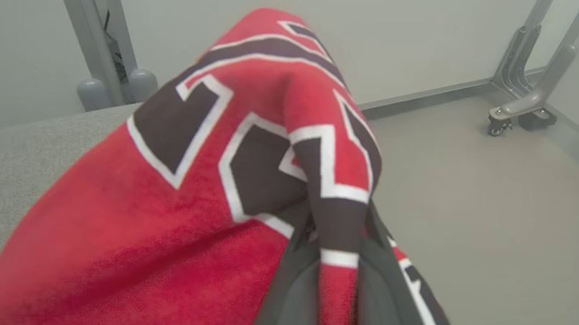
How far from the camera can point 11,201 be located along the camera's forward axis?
26.4 cm

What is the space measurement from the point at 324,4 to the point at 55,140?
0.44m

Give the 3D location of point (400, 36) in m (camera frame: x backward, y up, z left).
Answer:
(-0.663, 0.242, -0.212)

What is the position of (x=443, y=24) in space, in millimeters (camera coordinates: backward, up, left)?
(-676, 275, -304)

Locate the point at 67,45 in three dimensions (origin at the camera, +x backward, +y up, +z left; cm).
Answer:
(-51.4, 15.7, 29.7)

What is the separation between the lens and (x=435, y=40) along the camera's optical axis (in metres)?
0.70

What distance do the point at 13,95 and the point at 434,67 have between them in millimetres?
736

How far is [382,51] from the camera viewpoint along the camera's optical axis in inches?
26.55

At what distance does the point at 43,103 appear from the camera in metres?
0.55

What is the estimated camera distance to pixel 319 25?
60.6cm

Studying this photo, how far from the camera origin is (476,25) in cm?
70.5

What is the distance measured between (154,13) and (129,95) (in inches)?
5.41

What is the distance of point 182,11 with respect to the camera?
532mm

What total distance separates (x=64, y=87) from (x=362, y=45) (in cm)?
47.9

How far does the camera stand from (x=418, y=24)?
65.8cm

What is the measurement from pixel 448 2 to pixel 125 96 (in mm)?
593

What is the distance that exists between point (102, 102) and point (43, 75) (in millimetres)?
79

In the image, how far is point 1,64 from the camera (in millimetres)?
501
